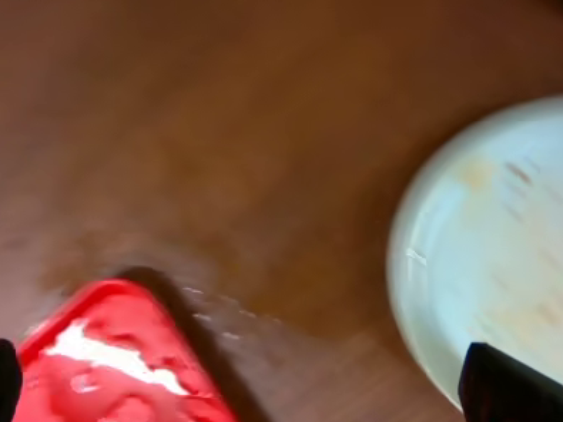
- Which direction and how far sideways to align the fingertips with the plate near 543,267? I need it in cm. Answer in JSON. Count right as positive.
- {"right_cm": 17.1}
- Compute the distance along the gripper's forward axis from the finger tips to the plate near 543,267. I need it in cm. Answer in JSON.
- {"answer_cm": 14.8}
